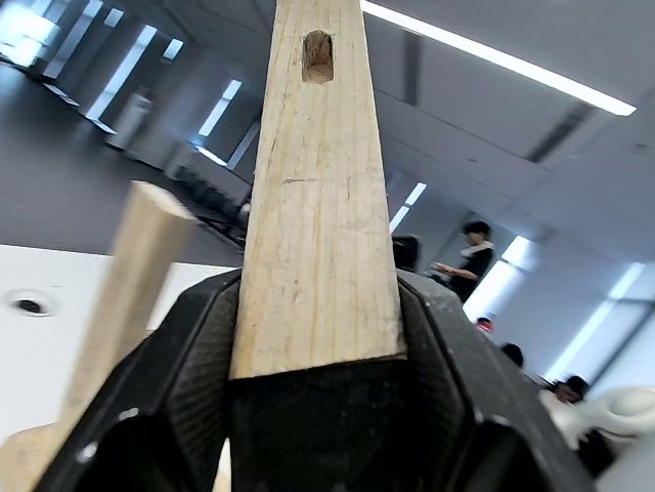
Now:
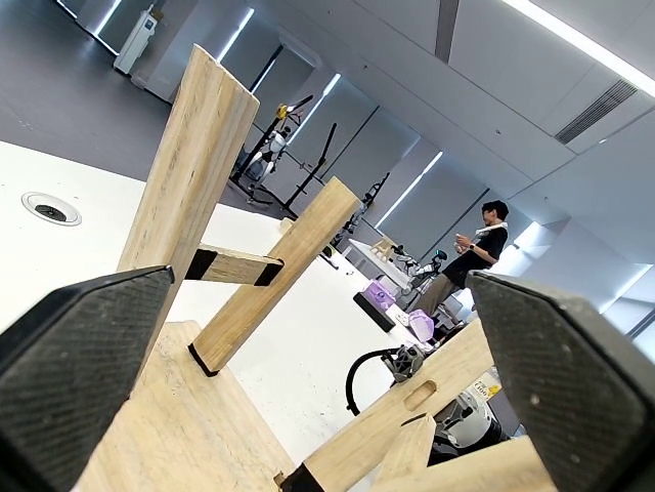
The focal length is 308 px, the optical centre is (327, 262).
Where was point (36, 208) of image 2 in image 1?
[16, 304]
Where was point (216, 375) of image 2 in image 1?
hidden
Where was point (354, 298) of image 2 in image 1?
hidden
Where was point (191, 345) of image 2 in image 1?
hidden
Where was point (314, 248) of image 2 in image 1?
hidden
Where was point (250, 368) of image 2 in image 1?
hidden
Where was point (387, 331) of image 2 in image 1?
hidden
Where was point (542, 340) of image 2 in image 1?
on the gripper
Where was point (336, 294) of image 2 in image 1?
hidden
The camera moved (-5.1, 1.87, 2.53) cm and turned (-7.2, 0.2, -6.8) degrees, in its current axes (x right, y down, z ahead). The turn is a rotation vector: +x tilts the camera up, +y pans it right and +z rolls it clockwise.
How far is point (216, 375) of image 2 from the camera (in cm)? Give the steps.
In image 1: hidden, so can't triangulate
Depth by eye ~ 32.5 cm
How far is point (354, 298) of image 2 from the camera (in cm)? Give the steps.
In image 1: hidden, so can't triangulate
Depth by eye ~ 103.9 cm
